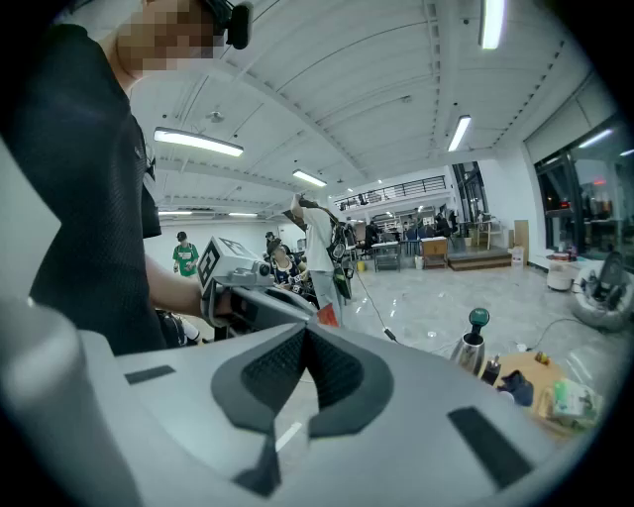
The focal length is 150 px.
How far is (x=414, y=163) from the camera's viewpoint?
9.991 ft

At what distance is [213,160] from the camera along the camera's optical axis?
218.1cm

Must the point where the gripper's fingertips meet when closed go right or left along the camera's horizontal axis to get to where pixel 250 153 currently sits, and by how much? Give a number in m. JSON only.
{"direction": "left", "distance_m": 1.052}

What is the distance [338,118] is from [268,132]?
1039mm

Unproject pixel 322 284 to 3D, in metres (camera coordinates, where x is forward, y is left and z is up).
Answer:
(1.550, -0.133, -0.325)

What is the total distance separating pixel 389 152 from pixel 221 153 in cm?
331.8

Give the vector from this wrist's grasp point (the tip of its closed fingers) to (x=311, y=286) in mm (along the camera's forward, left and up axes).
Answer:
(1597, -27, -327)

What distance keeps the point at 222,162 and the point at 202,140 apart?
1.172m

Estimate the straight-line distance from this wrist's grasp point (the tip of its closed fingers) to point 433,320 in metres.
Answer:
2.159

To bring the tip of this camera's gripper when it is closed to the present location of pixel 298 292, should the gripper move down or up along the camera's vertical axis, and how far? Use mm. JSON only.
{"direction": "down", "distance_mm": 389}

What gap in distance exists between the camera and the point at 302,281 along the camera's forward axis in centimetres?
170.8

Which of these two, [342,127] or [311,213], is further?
[342,127]

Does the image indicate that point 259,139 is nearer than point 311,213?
No

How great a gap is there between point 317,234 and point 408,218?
432.5cm

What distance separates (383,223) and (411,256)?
138.0 cm

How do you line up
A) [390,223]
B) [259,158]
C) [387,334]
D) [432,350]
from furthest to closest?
1. [390,223]
2. [259,158]
3. [387,334]
4. [432,350]

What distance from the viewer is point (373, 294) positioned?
266.0 cm

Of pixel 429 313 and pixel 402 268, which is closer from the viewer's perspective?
pixel 429 313

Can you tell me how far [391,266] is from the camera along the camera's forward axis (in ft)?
13.221

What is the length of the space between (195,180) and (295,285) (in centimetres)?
311.0

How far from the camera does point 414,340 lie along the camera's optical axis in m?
1.248

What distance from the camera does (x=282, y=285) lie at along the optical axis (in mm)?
1707

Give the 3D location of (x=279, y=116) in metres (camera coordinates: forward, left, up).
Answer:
(1.551, 0.395, 1.822)

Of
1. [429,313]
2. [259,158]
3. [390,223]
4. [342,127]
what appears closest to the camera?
[429,313]

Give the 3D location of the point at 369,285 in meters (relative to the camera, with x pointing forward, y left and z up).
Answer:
(3.189, -1.327, -0.716)

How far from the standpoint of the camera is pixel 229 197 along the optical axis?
382.9cm

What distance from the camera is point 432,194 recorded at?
3.945 m
